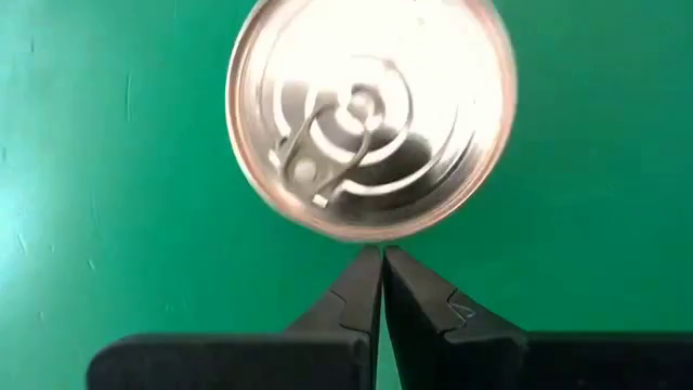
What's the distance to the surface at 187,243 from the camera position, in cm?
15.7
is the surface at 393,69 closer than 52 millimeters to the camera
no
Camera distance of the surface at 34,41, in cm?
15.7
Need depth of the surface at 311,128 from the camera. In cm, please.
11.6
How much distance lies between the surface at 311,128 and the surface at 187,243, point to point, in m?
0.085
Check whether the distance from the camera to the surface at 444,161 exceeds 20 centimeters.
no
